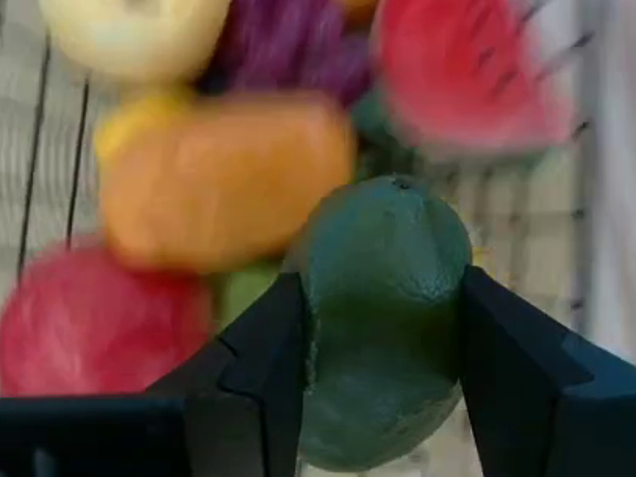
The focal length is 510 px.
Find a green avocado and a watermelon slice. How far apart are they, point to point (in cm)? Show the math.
Green avocado: at (380, 257), depth: about 9.2 cm
Watermelon slice: at (471, 100), depth: about 18.8 cm
Gap across the image: about 6.6 cm
Depth gap = 18.8 - 9.2 = 9.6 cm
Distance = sqrt(gap across the image^2 + depth gap^2) = sqrt(6.6^2 + 9.6^2) = 11.6 cm
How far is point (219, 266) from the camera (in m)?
0.183
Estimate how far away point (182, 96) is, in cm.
21.7
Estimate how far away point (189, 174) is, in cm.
16.8
